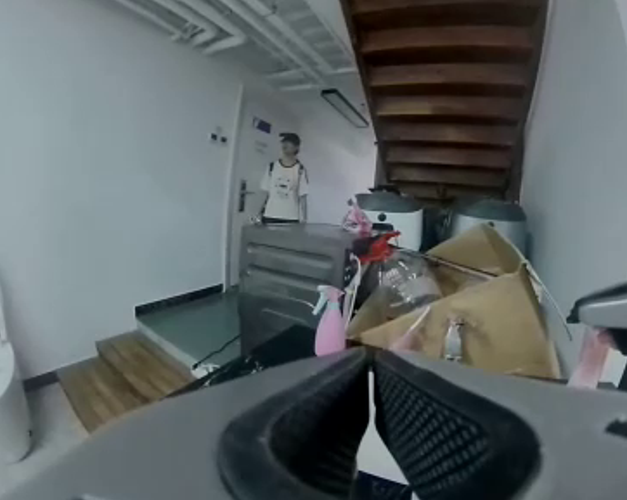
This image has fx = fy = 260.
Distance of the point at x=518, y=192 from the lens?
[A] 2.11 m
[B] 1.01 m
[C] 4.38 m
A
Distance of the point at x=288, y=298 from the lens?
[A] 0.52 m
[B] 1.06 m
B
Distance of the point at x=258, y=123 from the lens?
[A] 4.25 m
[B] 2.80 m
B
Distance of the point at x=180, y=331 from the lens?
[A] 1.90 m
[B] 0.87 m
A
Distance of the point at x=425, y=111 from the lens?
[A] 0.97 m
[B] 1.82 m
B
